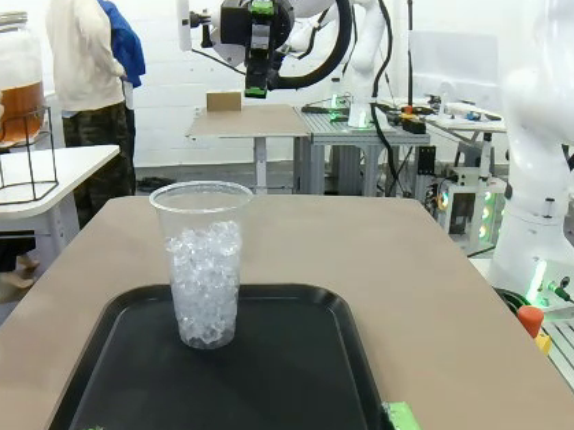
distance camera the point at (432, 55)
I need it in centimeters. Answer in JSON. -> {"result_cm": 247.2}
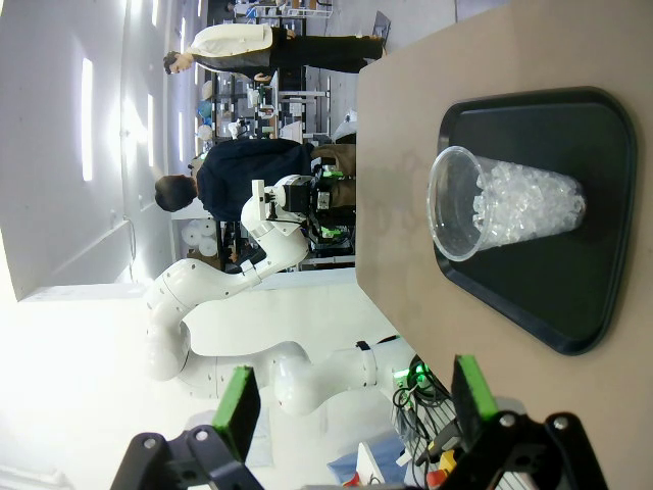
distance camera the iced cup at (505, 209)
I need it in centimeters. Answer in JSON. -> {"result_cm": 26.4}
